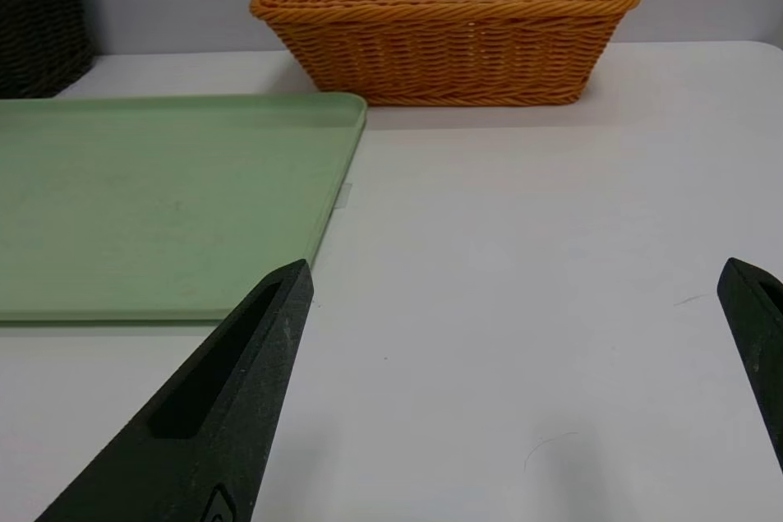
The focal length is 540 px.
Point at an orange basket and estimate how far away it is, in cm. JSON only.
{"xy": [447, 57], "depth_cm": 41.2}
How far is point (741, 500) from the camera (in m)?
0.189
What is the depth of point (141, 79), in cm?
52.3
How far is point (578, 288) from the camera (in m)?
0.276
